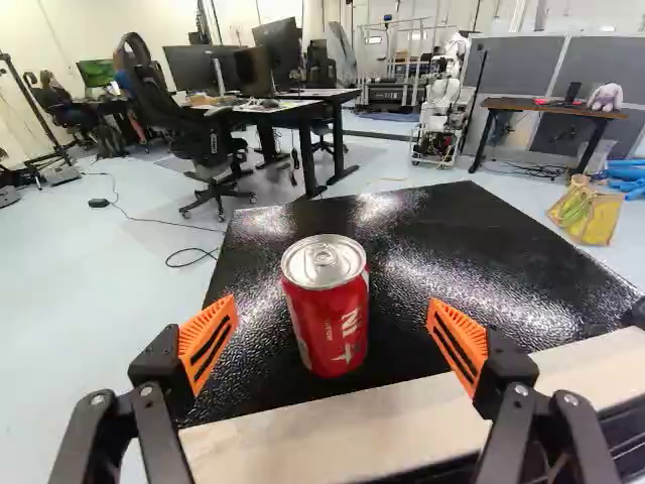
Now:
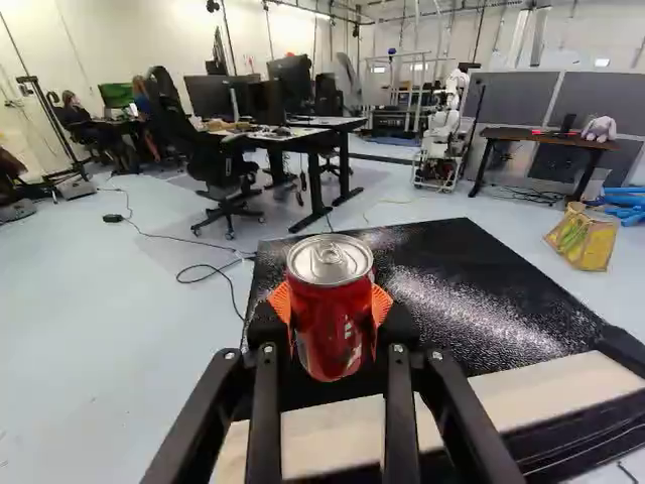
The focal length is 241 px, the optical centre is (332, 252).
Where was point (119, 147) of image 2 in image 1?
[103, 129]
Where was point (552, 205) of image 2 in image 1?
[554, 179]
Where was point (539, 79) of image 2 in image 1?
[544, 44]
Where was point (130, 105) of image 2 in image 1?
[111, 83]
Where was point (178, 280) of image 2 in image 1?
[168, 265]
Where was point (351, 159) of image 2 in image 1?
[345, 136]
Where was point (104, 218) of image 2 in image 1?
[89, 203]
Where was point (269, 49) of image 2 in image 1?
[257, 19]
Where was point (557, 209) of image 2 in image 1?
[559, 183]
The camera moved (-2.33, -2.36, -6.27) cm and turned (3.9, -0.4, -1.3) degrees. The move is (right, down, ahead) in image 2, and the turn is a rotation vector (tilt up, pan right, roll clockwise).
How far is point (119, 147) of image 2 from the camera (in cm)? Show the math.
Match in image 1: (103, 129)
Lens distortion: small
Without the rotation = (103, 129) rotated by (-3.9, 0.4, 1.3) degrees = (116, 145)
Parallax in x = 116 - 119 = -3 px, too small to triangulate
Estimated depth ~ 392.4 cm
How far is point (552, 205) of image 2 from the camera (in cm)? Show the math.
Match in image 1: (554, 179)
Lens distortion: small
Without the rotation = (554, 179) rotated by (-3.9, 0.4, 1.3) degrees = (555, 201)
Parallax in y = 201 - 205 = -4 px, too small to triangulate
Estimated depth ~ 249.4 cm
